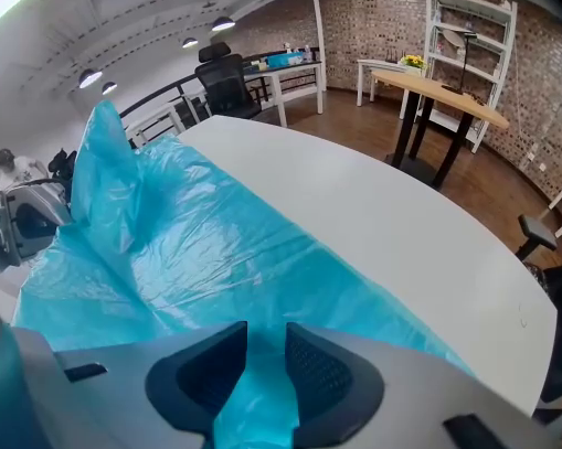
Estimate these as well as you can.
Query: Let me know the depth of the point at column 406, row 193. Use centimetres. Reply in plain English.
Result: Looking through the camera, the point at column 406, row 193 is about 15.4 centimetres away.
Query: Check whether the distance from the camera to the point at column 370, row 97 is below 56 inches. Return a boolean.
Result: false
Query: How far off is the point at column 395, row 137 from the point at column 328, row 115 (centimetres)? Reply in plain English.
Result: The distance from the point at column 328, row 115 to the point at column 395, row 137 is 102.5 centimetres.
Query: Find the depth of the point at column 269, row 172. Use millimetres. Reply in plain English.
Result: The point at column 269, row 172 is at a depth of 209 millimetres.
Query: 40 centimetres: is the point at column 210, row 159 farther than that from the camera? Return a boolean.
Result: false
